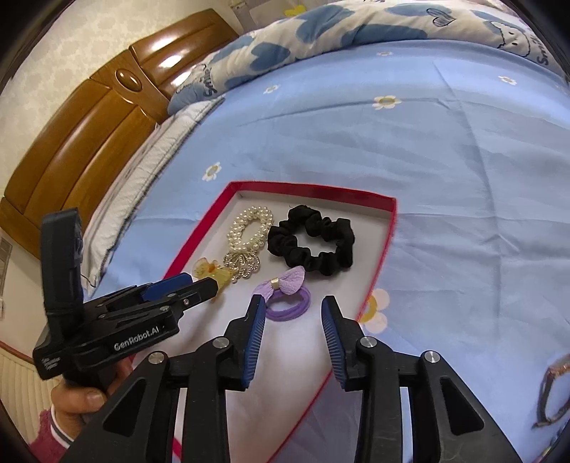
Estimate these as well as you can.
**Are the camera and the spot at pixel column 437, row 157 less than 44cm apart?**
Yes

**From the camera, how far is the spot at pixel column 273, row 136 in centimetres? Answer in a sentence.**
That's 33.9cm.

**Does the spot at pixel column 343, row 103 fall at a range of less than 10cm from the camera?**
No

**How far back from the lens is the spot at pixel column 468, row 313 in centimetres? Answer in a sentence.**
The spot at pixel column 468, row 313 sits about 11.4cm away.

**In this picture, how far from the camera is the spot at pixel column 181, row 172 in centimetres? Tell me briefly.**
About 45.2cm from the camera.

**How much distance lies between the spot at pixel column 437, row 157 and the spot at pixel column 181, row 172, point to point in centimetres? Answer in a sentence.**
I get 49.8cm.

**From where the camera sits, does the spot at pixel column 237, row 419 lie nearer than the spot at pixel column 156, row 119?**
Yes

